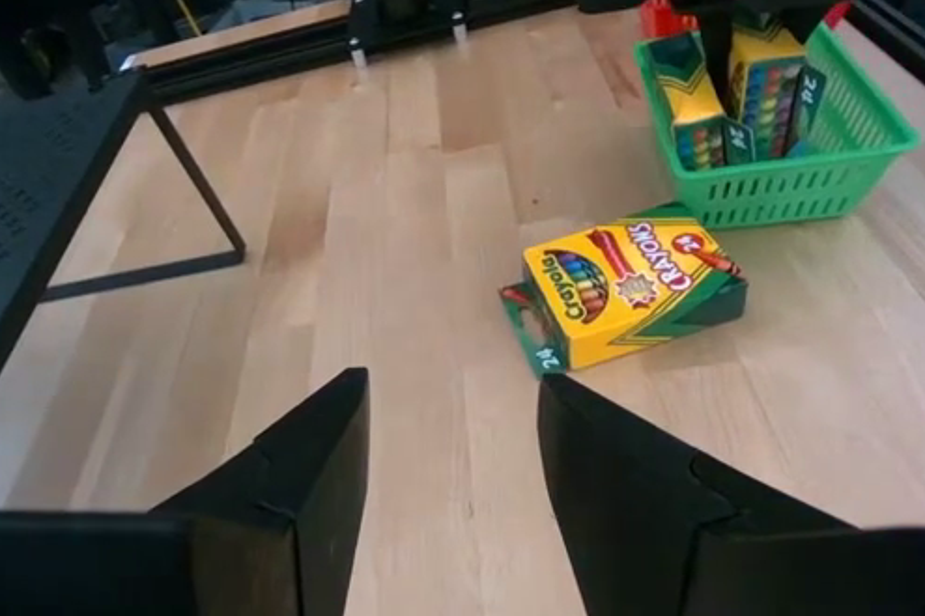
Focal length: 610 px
Input: If the yellow-green crayon box at (634, 282) were shoved to the left across the picture, would it head toward the middle or the edge?
[a] the middle [b] the edge
Output: [a]
Input: After the wrist spins the camera 180 degrees about its viewing axis, where does the yellow-green crayon box at (634, 282) appear, left or right?
[a] left [b] right
Output: [a]
